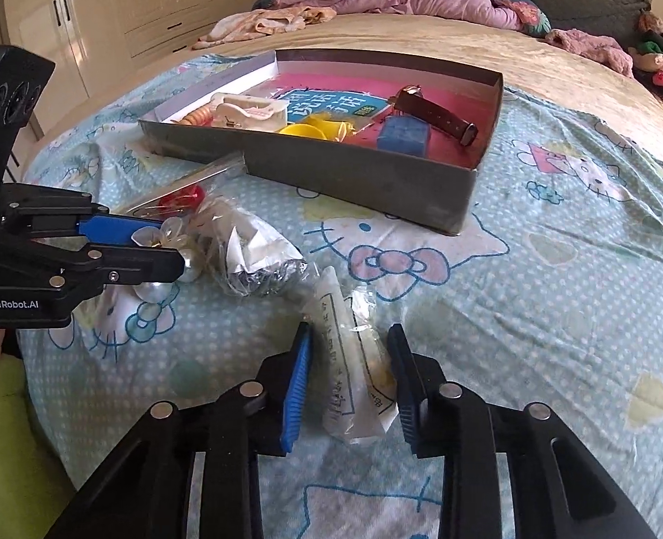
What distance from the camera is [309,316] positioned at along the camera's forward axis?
12.0cm

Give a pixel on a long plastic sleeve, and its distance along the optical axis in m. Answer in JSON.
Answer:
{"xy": [348, 367], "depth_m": 0.102}

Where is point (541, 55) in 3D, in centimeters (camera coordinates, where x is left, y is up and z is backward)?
(-56.0, 57.9, -50.6)

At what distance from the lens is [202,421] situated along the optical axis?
7.1cm

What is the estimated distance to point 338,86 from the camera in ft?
0.954

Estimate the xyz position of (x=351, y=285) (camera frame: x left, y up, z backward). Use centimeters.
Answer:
(-0.9, -0.7, -13.4)

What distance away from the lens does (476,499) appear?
4.0cm

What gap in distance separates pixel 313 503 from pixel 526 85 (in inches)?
20.59

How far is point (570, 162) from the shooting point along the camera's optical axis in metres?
0.182

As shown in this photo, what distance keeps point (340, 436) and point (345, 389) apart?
1.9cm

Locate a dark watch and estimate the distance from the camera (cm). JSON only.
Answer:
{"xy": [434, 111], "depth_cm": 16.8}

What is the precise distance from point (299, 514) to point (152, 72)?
3.478ft

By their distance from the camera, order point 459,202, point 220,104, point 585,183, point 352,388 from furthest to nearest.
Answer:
point 220,104 > point 585,183 > point 459,202 > point 352,388

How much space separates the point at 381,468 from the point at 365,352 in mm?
45

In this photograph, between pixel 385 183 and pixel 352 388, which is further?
pixel 385 183

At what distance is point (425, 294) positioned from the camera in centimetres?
12.7

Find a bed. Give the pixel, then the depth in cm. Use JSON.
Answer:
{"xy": [574, 239], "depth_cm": 13.3}

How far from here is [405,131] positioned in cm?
16.5

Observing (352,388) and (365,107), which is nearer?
(352,388)

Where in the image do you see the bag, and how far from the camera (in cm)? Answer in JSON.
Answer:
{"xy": [250, 256], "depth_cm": 11.6}

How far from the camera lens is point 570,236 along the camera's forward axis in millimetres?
135
